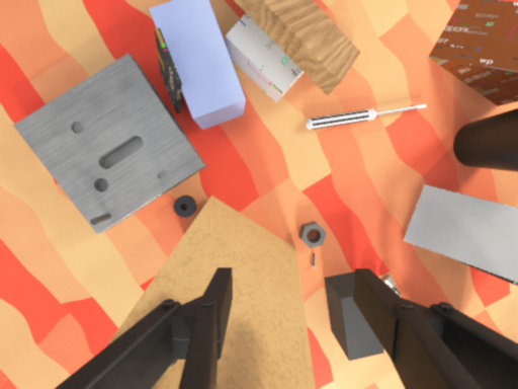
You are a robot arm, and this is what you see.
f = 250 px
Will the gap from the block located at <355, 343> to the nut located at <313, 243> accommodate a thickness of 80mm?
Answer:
No
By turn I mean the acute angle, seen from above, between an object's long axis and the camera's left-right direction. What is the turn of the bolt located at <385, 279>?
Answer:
51°
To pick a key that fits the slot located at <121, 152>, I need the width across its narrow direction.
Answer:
13mm
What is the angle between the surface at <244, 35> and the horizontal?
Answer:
0°
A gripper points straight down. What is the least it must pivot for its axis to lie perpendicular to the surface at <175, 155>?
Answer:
0°
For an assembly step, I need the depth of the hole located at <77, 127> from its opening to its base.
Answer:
4mm
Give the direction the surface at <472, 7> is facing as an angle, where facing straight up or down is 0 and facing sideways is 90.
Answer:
37°
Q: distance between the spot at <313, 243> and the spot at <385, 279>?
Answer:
103mm
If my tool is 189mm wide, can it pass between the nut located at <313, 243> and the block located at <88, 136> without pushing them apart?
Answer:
No
